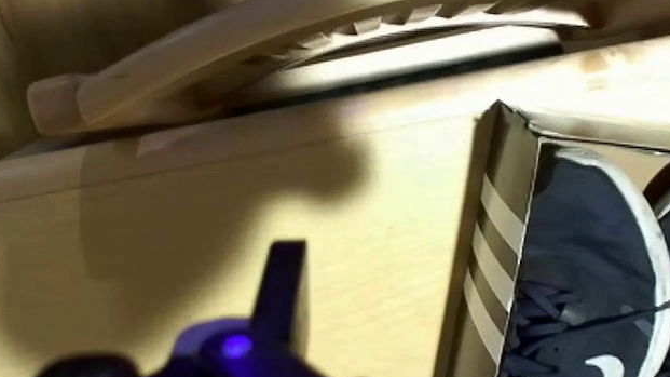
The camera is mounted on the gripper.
From where this photo was taken, how far away is the point at (35, 352)?
(a) 37.9 centimeters (b) 63.6 centimeters
-> b
Along the viewing direction, how far away is the point at (391, 108)?
(a) 58.0 centimeters (b) 30.3 centimeters (c) 15.8 centimeters (d) 8.3 centimeters
-> a
Which is closer to where the photo was taken from, the point at (272, 30) or the point at (631, 106)?
(a) the point at (272, 30) (b) the point at (631, 106)
-> a
How far off is the point at (386, 137) from whoever took this picture?
(a) 35.0 centimeters (b) 20.9 centimeters (c) 58.5 centimeters (d) 12.5 centimeters
-> c
